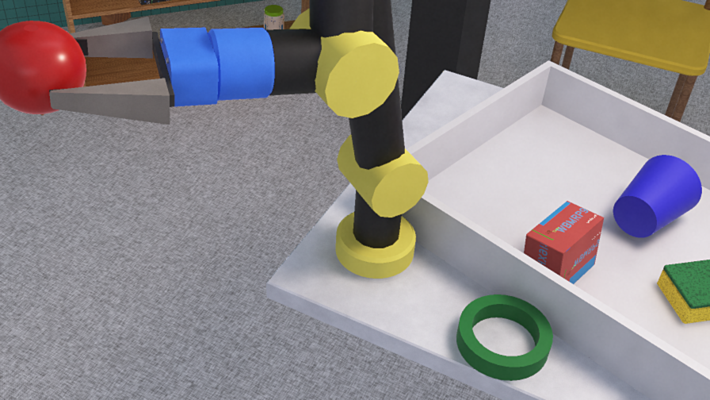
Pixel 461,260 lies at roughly 1.006 m from the camera.
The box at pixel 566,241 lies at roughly 0.948 m from the camera.
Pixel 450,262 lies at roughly 1.023 m from the camera.
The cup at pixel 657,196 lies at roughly 1.029 m from the camera.
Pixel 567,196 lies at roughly 1.135 m from the camera.
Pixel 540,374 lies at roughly 0.903 m from the camera.
